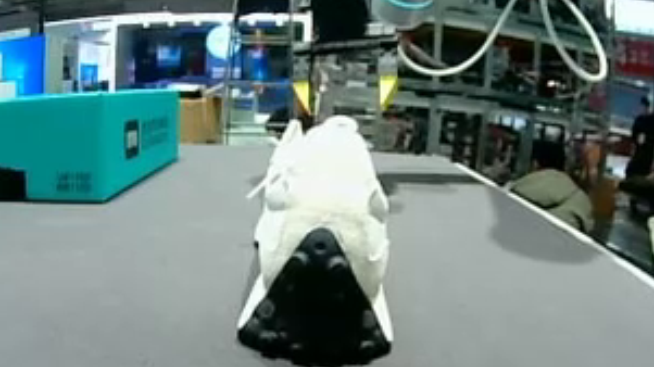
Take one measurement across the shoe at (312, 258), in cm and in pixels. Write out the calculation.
Physical size ≈ 12.8 cm
Opposite edges: (308, 134), (316, 364)
Size in pixels = √((316 − 308)² + (364 − 134)²) = 230 px
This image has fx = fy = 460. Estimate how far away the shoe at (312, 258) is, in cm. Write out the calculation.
Distance = focal length × physical size ÷ size in pixels = 460 × 12.8 ÷ 230 = 25.6 cm
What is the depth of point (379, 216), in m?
0.253
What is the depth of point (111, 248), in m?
0.406
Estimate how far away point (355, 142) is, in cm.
24.1
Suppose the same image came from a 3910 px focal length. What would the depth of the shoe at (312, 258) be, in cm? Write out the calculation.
Distance = focal length × physical size ÷ size in pixels = 3910 × 12.8 ÷ 230 = 217.6 cm
